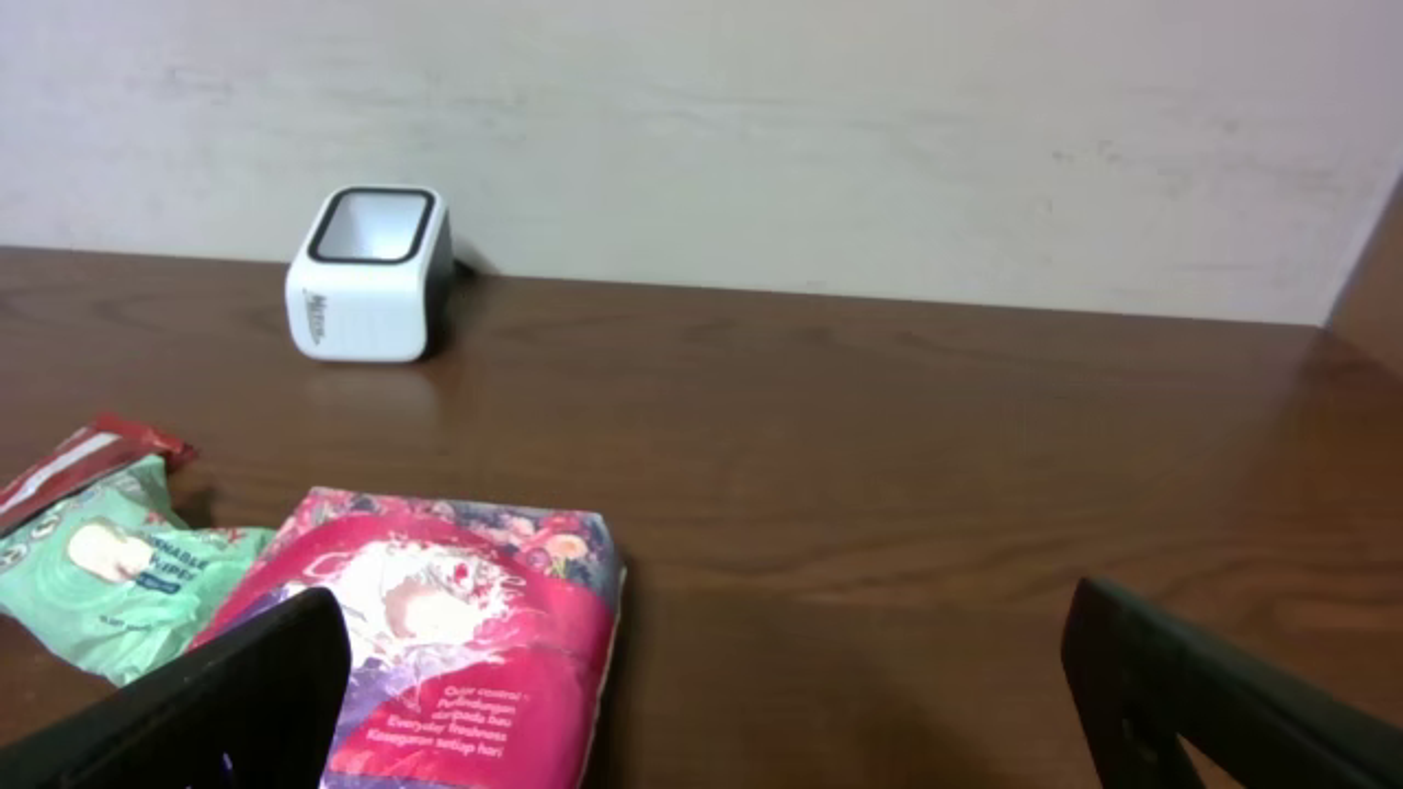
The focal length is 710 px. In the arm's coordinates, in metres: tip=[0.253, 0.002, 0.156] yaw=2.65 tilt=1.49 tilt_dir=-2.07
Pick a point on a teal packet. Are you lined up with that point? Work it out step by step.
Teal packet: at (119, 579)
Spot straight below the gripper: below the picture
Error right in the picture ~ -0.206 m
Error up in the picture ~ 0.124 m
Picture right, in the arm's axes = (cos(yaw), sin(yaw)) = (cos(2.65), sin(2.65)) = (-0.882, 0.472)
Picture up, in the arm's axes = (-sin(yaw), cos(yaw)) = (-0.472, -0.882)
Move = error right * picture right + error up * picture up = -0.206 * (-0.882, 0.472) + 0.124 * (-0.472, -0.882) = (0.123, -0.207) m
Goal = tip + move = (0.253, 0.002) + (0.123, -0.207) = (0.376, -0.205) m
Length of the move = sqrt(0.123**2 + (-0.207)**2) = 0.241 m
Lined up (within 0.02 m)? 0.241 >= 0.02, so no
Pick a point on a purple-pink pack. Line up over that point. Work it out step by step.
Purple-pink pack: at (474, 584)
Spot straight below the gripper: below the picture
Error right in the picture ~ -0.069 m
Error up in the picture ~ 0.105 m
Picture right, in the arm's axes = (cos(yaw), sin(yaw)) = (cos(2.65), sin(2.65)) = (-0.882, 0.472)
Picture up, in the arm's axes = (-sin(yaw), cos(yaw)) = (-0.472, -0.882)
Move = error right * picture right + error up * picture up = -0.069 * (-0.882, 0.472) + 0.105 * (-0.472, -0.882) = (0.011, -0.125) m
Goal = tip + move = (0.253, 0.002) + (0.011, -0.125) = (0.264, -0.123) m
Length of the move = sqrt(0.011**2 + (-0.125)**2) = 0.125 m
Lined up already (within 0.02 m)? 0.125 >= 0.02, so no
